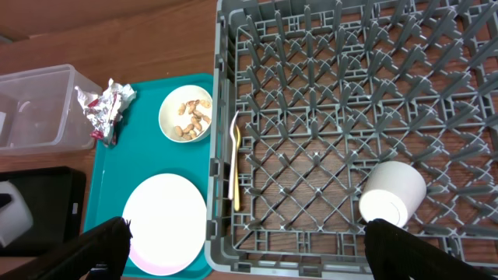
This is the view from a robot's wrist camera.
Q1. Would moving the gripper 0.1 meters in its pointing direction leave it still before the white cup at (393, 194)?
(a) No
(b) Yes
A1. b

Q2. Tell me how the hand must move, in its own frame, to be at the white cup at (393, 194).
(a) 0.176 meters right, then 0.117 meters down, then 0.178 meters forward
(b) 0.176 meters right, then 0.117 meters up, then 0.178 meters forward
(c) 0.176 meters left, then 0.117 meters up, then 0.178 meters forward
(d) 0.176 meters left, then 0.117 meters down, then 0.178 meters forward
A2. a

